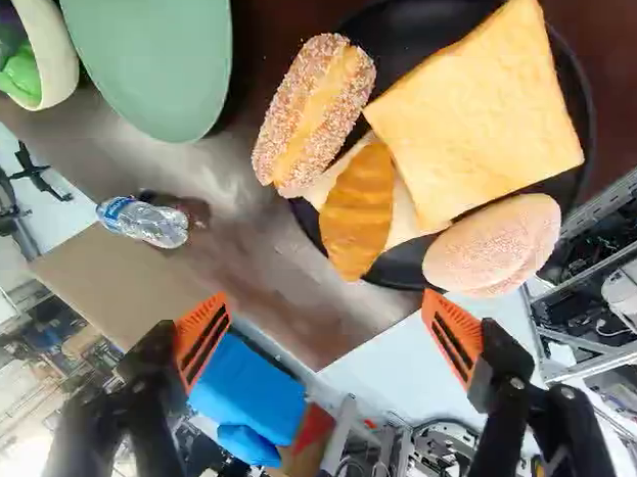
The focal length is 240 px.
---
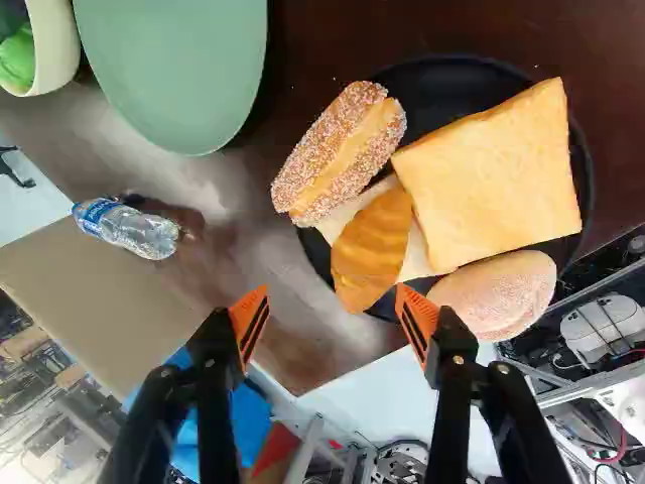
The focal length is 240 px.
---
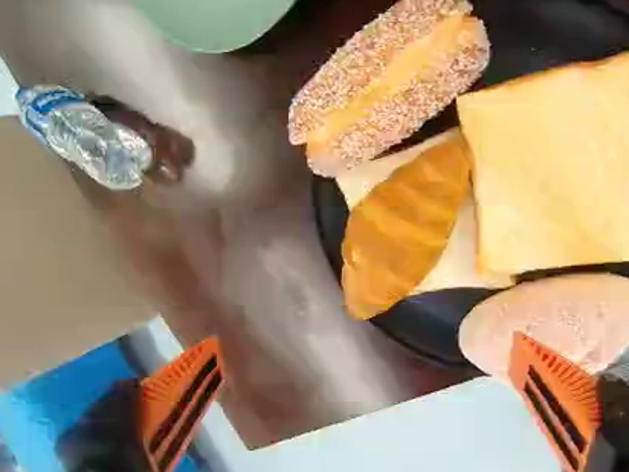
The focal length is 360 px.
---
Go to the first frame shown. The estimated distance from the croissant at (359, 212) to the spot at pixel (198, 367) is 0.153 meters.
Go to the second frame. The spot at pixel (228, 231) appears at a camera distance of 0.334 meters.
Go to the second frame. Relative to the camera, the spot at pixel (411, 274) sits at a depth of 0.243 meters.
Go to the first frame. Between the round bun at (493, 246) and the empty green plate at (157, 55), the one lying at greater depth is the empty green plate.
